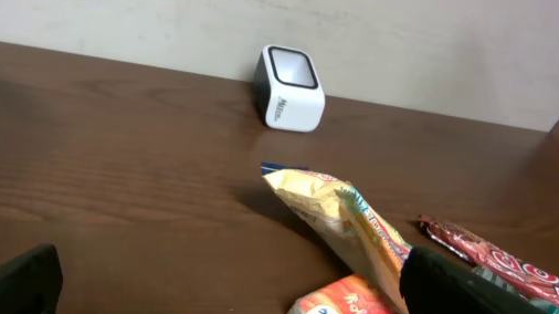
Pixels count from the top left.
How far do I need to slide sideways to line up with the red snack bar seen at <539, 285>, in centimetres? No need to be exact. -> Right 31 centimetres
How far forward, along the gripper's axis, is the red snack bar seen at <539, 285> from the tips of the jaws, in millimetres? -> 187 millimetres
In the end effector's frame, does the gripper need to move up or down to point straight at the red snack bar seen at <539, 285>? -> Down
